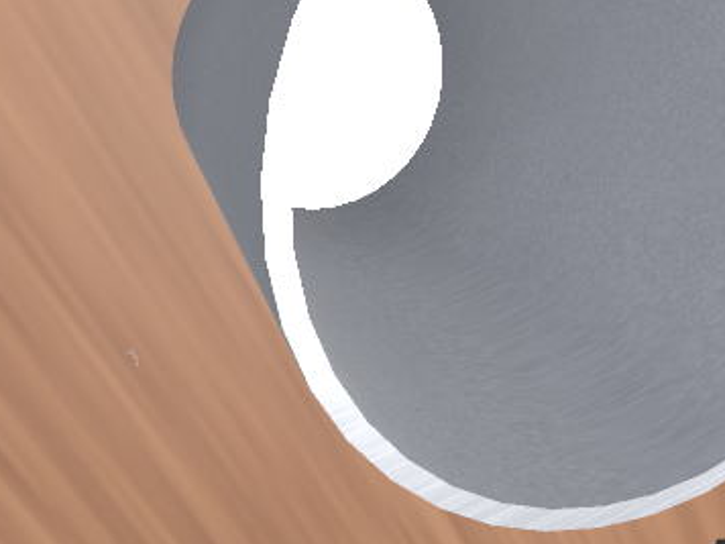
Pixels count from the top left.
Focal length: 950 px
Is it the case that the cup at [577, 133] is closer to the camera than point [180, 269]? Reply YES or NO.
YES
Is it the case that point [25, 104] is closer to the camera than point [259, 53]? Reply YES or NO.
NO
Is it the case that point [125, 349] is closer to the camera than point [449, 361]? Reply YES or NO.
NO
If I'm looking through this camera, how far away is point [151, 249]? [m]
0.21
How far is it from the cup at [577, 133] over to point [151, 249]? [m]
0.09
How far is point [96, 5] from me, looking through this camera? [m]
0.19
